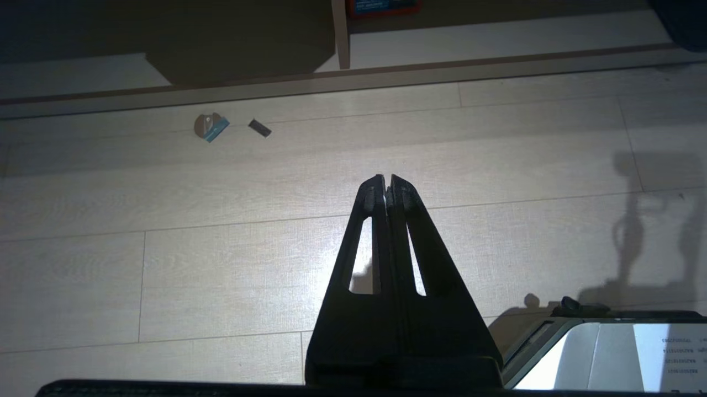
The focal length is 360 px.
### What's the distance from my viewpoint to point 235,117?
Approximately 716 mm.

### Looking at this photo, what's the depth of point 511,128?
The depth is 692 mm.

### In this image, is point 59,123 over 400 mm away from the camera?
Yes

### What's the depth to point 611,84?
Maybe 705 mm.

